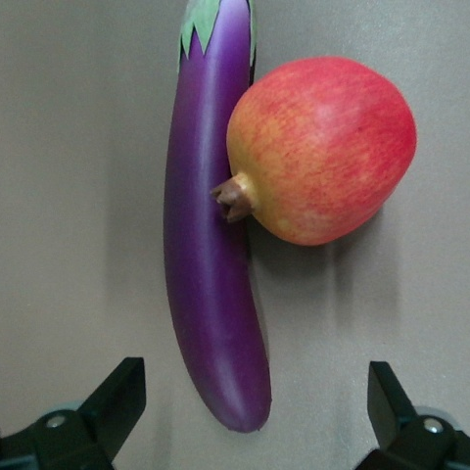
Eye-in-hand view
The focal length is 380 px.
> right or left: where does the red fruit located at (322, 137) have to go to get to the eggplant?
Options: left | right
left
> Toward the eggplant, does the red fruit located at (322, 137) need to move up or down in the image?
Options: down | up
down
